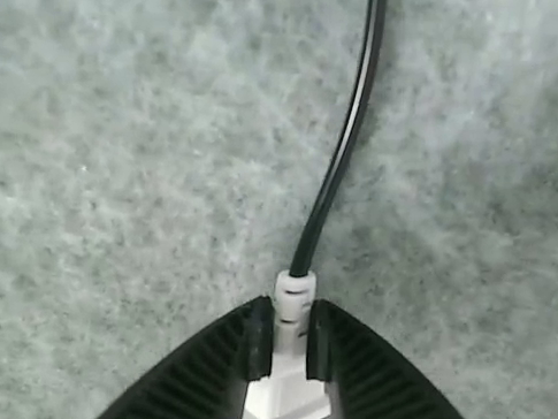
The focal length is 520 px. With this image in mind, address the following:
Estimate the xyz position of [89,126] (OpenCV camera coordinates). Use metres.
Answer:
(-0.039, -0.017, 0.111)

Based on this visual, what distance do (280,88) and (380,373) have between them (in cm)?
5.9

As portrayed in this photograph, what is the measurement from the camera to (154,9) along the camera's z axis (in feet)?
0.330

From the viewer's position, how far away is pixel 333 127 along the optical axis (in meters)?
0.106

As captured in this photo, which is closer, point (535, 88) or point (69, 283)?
point (535, 88)

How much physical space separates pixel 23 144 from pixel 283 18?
6.1 centimetres

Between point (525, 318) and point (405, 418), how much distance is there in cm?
5.2

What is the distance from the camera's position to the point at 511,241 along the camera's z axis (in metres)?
0.113

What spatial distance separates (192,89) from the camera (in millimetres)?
106

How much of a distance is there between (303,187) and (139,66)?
0.131 feet

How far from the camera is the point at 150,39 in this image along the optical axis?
0.103 metres

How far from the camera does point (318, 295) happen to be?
0.123 metres

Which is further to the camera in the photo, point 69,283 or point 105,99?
point 69,283

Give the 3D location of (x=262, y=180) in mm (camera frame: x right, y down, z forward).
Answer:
(-3, -6, 112)

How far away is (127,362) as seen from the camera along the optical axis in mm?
138

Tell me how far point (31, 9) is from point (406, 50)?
0.232ft

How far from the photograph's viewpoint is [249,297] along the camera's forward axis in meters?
0.126

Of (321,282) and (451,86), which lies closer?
(451,86)

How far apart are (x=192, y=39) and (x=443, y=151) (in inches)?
2.14

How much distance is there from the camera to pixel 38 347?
0.139 meters

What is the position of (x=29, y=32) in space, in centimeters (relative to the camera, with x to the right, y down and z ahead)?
(-4.7, -3.3, 10.5)
